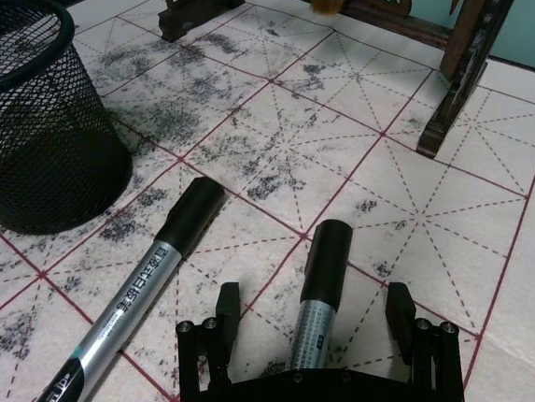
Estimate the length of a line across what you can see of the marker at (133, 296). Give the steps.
True size ≈ 1.5 cm
Endpoints: (120, 287), (148, 307)
Size in pixels = √((148 - 120)² + (307 - 287)²) = 34 px
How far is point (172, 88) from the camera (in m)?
0.287
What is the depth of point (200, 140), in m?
0.251
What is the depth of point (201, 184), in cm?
20.7
